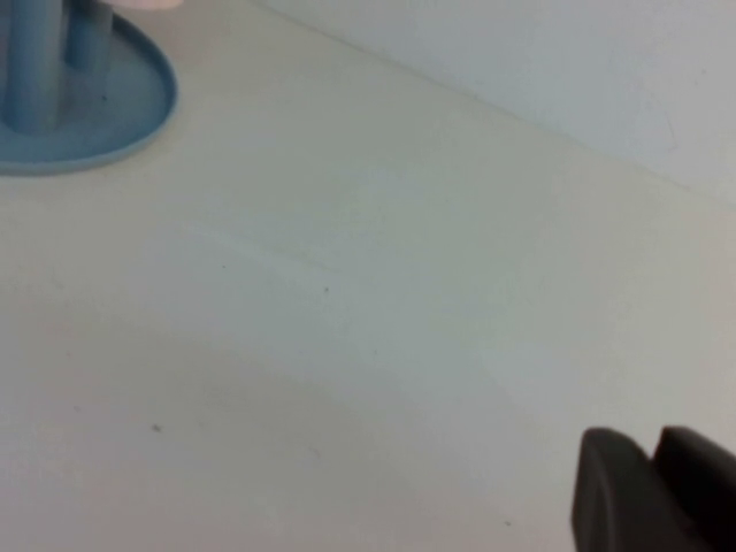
Query: Compute the depth of the spot at <105, 47> in camera coordinates. Tell me briefly.
Result: Close to 41 cm.
Query: Let me know the depth of the spot at <21, 31>. Tell me briefly.
Result: The spot at <21, 31> sits about 33 cm away.
Query: Which is the far one, the spot at <234, 522> or the spot at <92, 154>? Tell me briefly.
Result: It's the spot at <92, 154>.
Query: Is the spot at <625, 519> nearer the camera than the spot at <177, 536> is? Write 1 for yes and 0 for no.
Result: 1
Query: Report the depth value at the spot at <487, 495>. Tell me briefly.
Result: I'd say 30 cm.
Query: How long would a straight line from the spot at <92, 154> to the spot at <487, 495> be? Tell me briefly.
Result: Somewhere around 26 cm.
